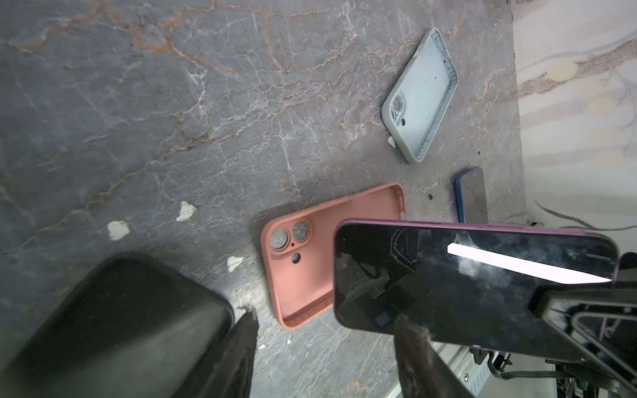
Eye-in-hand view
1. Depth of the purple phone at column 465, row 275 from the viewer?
Approx. 0.125 m.
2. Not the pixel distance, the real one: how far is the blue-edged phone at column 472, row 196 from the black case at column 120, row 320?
Approx. 0.371 m.
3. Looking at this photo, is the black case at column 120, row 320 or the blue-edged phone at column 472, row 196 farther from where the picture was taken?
The blue-edged phone.
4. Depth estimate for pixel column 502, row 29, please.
Approx. 0.412 m.
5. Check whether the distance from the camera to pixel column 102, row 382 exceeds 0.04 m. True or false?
True.
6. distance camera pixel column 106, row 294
Approx. 0.104 m.
